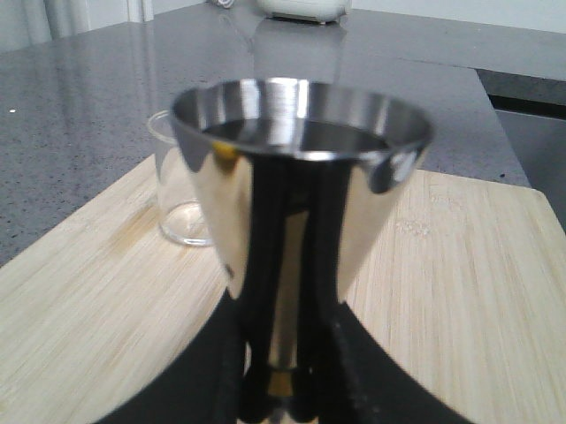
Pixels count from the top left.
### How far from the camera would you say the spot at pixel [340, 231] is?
about 66 mm

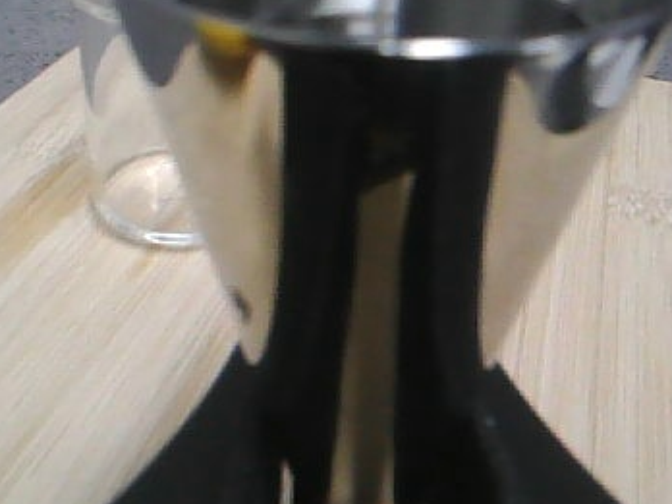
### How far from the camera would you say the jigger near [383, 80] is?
about 56 mm

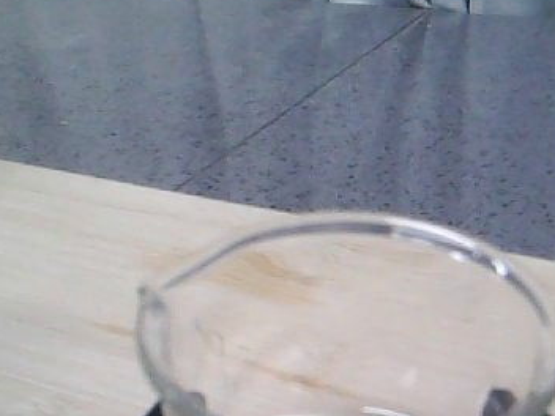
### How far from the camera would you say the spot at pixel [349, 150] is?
about 336 mm

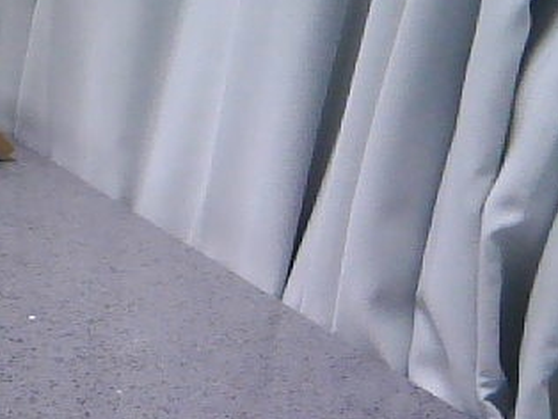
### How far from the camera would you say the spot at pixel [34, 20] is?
about 832 mm

